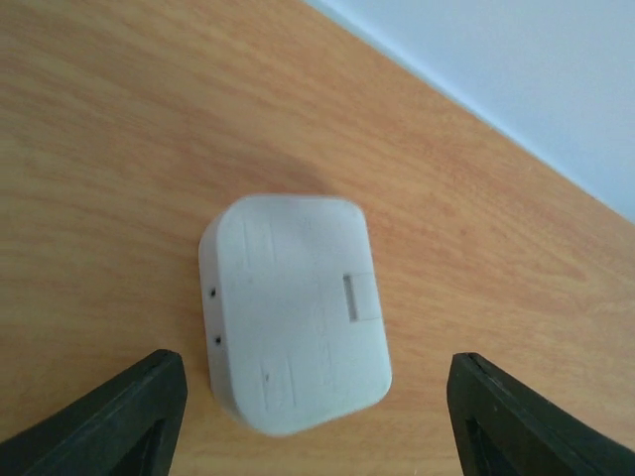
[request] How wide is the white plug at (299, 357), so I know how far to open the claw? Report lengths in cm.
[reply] 5.5
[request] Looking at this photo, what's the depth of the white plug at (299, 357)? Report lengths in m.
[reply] 0.106
